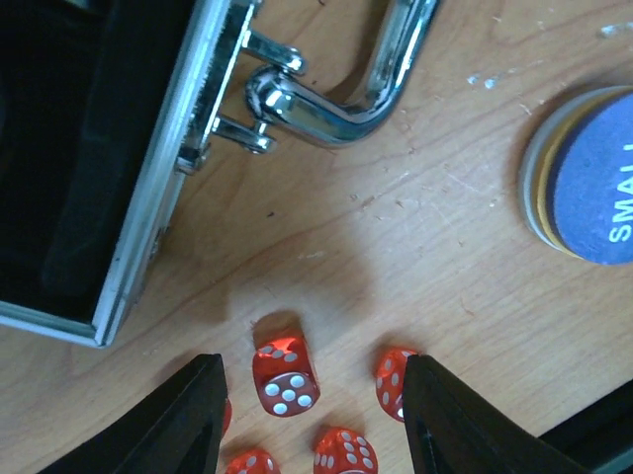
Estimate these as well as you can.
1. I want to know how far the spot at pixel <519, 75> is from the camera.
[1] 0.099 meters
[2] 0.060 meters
1
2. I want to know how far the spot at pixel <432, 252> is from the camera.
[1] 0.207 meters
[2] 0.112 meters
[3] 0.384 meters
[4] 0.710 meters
2
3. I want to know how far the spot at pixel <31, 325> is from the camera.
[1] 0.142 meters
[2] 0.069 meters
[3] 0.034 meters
2
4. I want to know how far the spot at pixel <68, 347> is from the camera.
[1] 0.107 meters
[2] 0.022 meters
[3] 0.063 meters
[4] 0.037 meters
1
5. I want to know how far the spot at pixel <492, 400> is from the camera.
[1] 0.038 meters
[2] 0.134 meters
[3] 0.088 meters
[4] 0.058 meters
2
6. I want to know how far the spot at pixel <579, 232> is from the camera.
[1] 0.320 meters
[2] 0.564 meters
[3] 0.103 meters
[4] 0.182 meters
3
